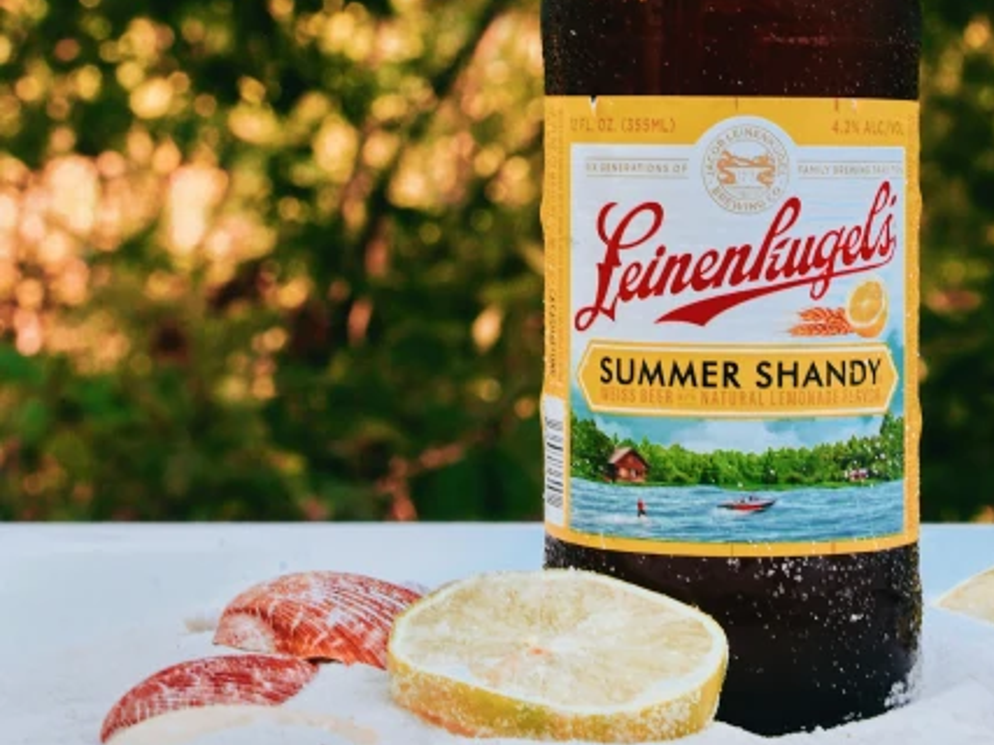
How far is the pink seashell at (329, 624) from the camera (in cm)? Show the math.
Endpoints: (214, 641), (420, 592)
Physical span ≈ 3.5 cm
Span in the image = sqrt((420 - 214)^2 + (641 - 592)^2) = 212 px
Focal length ≈ 2630 px
Depth = focal length * physical span / span in the image = 2630 * 3.5 / 212 = 43.4 cm
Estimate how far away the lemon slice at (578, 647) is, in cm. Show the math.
Endpoints: (388, 647), (727, 664)
Physical span ≈ 4.9 cm
Span in the image = sqrt((727 - 388)^2 + (664 - 647)^2) = 339 px
Depth = focal length * physical span / span in the image = 2630 * 4.9 / 339 = 38.0 cm
